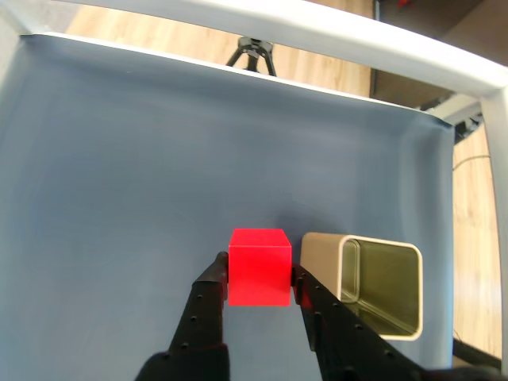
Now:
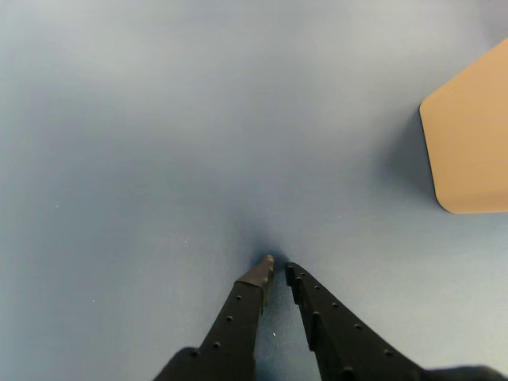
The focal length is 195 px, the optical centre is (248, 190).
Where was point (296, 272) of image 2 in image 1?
[216, 305]
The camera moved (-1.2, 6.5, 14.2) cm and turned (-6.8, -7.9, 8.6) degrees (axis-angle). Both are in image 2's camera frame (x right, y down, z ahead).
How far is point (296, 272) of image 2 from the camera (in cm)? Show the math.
In image 1: (216, 305)
Lens distortion: small
With the camera's turn undone = (216, 305) rotated by (6.8, 7.9, -8.6) degrees = (259, 276)
Disparity in x = 259 - 296 = -37 px
Pixels from centre = 259 - 248 = 11 px
Depth = (focal length * move right - pixels from centre * move ahead) / disparity = (195 * (-1.2) - 11 * 14.2) / (-37) = (-234 - 156.2) / (-37) = -390.2 / (-37) = 10.5 cm
